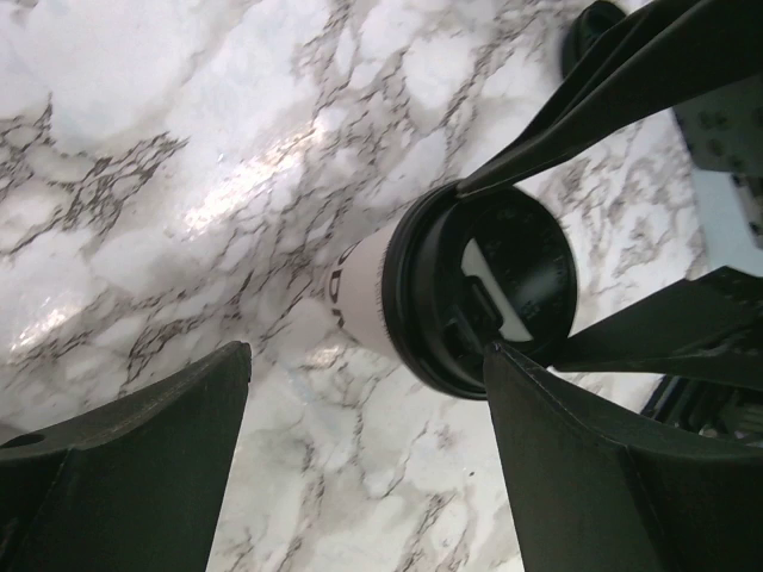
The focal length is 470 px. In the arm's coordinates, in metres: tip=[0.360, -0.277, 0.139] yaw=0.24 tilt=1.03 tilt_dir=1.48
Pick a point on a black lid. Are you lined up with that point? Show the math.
Black lid: at (481, 268)
Where the gripper would land if it went straight down: (267, 339)
Error right in the image ≈ 0.047 m
Error up in the image ≈ 0.029 m
Image right, in the arm's axes = (cos(yaw), sin(yaw)) = (cos(0.24), sin(0.24)) = (0.971, 0.238)
Image up, in the arm's axes = (-sin(yaw), cos(yaw)) = (-0.238, 0.971)
Move = error right × image right + error up × image up = 0.047 × (0.971, 0.238) + 0.029 × (-0.238, 0.971) = (0.039, 0.039) m
New position = tip + move = (0.360, -0.277) + (0.039, 0.039) = (0.399, -0.238) m
Distance to move = √(0.039² + 0.039²) = 0.055 m
Lined up (within 0.02 m)? 0.055 ≥ 0.02, so no
